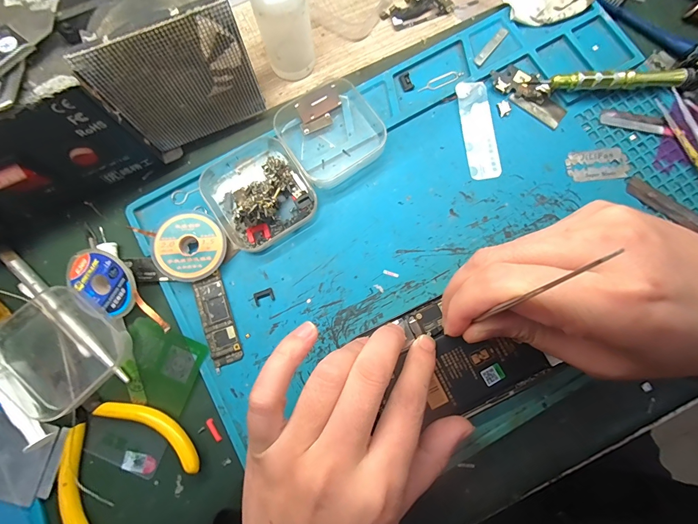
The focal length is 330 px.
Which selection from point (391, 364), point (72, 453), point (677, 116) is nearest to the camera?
point (391, 364)

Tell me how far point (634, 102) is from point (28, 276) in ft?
1.430

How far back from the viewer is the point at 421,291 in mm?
215

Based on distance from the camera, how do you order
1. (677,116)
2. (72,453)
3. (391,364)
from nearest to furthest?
(391,364) < (72,453) < (677,116)

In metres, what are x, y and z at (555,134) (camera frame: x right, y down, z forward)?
(0.147, -0.090, 0.234)

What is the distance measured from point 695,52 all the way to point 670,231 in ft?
0.658

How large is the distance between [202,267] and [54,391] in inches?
4.49

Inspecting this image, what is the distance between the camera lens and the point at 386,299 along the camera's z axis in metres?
0.215

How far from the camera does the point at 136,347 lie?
0.211m

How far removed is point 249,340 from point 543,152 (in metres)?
0.238

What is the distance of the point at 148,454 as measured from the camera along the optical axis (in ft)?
0.664

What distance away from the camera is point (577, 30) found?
24.6cm

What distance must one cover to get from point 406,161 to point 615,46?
179 mm

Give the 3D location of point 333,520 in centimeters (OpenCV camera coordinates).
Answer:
(-0.7, 10.7, 13.6)

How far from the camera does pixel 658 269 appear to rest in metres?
0.118

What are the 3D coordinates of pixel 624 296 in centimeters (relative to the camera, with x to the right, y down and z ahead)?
(9.6, 1.2, 11.5)

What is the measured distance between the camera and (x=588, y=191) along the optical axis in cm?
22.5

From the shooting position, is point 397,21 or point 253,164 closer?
point 253,164

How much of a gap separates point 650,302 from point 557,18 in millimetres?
243

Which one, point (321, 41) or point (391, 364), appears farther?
point (321, 41)

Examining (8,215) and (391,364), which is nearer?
(391,364)

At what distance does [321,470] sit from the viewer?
0.139m

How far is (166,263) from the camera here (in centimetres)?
20.8
